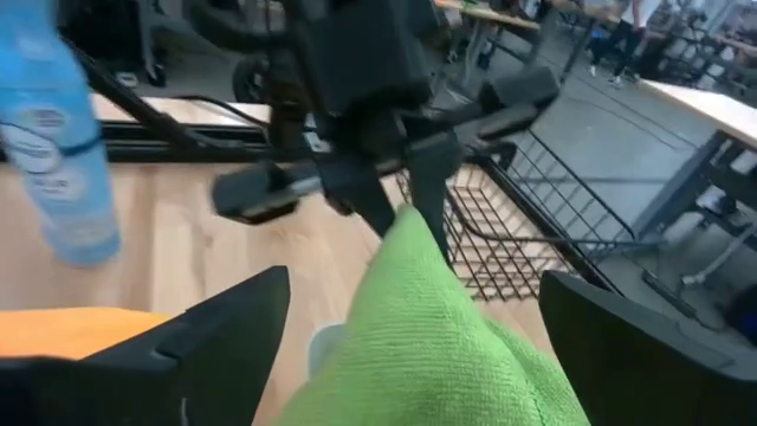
how far is the blue spray bottle off the gripper centerline, left or right?
25.2 cm left
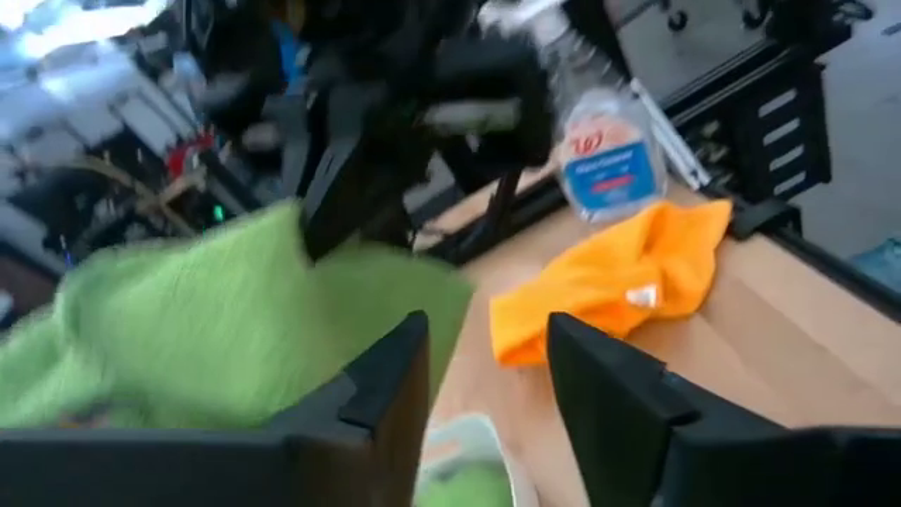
how far is the orange towel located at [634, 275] off the gripper centerline, left or right?
15.3 cm right
